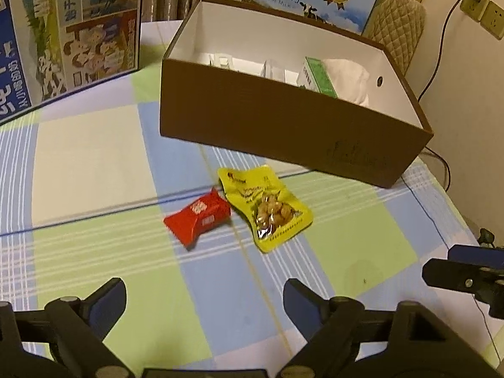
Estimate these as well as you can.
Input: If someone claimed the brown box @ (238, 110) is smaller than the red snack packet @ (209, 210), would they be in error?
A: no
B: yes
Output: B: yes
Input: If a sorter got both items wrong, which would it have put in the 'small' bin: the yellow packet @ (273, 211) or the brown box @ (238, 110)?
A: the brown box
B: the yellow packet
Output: A: the brown box
